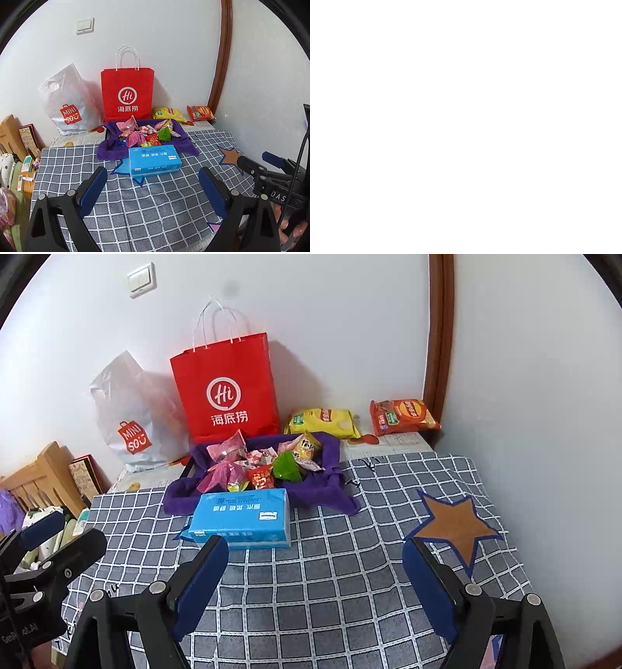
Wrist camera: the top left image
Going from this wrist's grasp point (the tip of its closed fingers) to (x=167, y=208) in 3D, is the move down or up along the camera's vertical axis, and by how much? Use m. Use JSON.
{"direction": "down", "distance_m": 0.163}

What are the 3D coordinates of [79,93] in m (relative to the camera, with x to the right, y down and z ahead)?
(-0.294, -0.163, 0.394)

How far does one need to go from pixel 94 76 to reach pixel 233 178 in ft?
2.489

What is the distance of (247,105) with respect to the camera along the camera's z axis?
0.492 m

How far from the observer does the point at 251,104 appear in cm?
46.0

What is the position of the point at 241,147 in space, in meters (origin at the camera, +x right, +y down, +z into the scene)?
(0.527, 0.072, 0.558)

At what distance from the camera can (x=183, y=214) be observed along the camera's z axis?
264 millimetres

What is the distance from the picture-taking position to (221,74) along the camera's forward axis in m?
0.614

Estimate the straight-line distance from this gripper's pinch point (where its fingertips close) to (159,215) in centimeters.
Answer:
21.7

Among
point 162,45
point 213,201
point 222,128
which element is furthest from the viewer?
point 222,128

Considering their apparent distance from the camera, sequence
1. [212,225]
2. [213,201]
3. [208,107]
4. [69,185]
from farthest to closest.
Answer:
[208,107] → [69,185] → [212,225] → [213,201]

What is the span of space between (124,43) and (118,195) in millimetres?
622

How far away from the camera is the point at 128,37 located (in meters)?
0.418

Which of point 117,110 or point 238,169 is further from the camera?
point 117,110

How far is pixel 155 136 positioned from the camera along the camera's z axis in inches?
18.57

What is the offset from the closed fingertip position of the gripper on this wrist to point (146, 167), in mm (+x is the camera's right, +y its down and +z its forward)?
(-18, 60, 198)

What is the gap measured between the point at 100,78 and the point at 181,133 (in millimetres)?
478

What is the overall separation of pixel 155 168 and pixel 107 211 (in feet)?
0.616

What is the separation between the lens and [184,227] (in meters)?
0.232

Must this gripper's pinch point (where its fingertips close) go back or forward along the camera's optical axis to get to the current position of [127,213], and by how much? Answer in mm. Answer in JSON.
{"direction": "forward", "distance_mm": 124}

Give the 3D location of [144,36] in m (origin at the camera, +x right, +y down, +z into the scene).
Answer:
(-0.038, -0.473, 0.435)

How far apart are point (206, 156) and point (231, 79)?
0.522 meters

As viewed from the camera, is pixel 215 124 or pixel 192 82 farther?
pixel 215 124

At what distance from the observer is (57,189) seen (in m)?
0.262

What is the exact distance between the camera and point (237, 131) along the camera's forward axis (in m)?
0.586

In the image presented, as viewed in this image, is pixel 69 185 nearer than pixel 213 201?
No

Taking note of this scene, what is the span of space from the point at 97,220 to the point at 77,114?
16.63 inches
